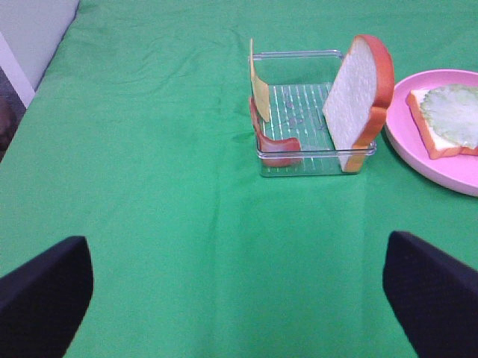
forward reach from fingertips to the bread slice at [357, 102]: 12 inches
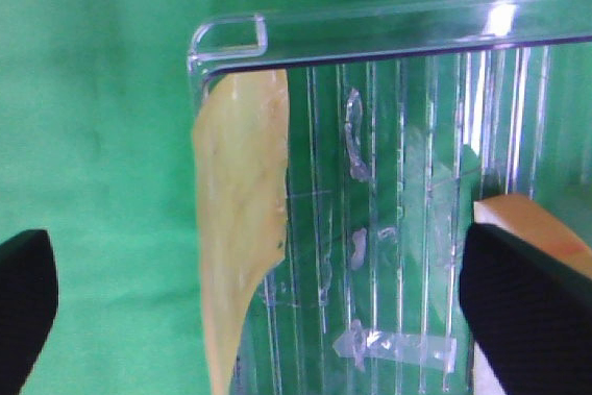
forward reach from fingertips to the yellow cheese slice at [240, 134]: 2 inches
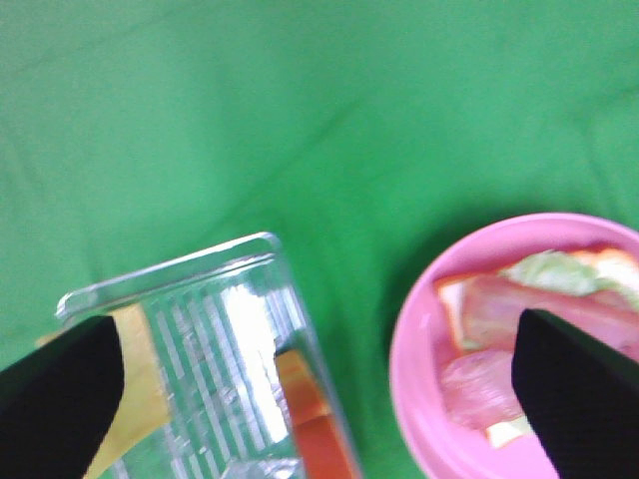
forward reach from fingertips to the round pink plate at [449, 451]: 6 inches
